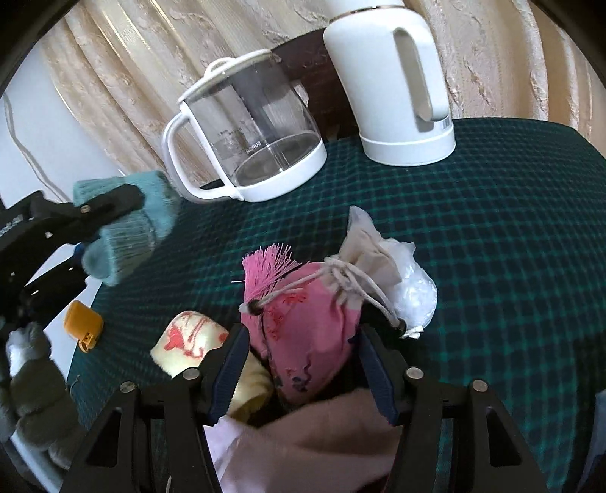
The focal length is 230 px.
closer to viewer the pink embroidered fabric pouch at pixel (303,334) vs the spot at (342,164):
the pink embroidered fabric pouch at pixel (303,334)
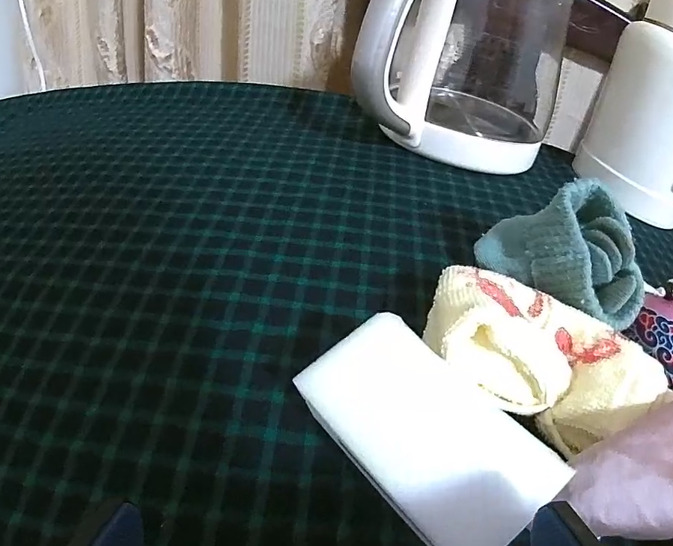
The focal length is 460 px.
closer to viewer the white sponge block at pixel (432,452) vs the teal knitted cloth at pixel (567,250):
the white sponge block
